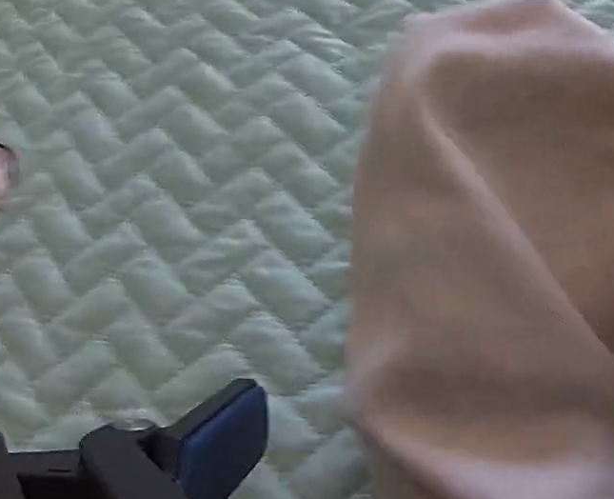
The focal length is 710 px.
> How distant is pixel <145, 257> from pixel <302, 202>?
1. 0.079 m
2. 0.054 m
2
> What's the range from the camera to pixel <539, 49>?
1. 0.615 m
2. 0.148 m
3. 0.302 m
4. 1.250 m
2
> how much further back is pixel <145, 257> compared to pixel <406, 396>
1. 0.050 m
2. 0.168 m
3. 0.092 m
3
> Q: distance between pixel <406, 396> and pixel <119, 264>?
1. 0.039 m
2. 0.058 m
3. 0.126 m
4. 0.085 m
3
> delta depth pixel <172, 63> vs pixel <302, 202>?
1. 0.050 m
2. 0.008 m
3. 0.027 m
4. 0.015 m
1
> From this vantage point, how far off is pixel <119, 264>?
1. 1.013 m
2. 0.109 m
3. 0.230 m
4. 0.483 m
3
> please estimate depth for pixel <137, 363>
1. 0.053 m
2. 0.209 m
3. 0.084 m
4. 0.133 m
2
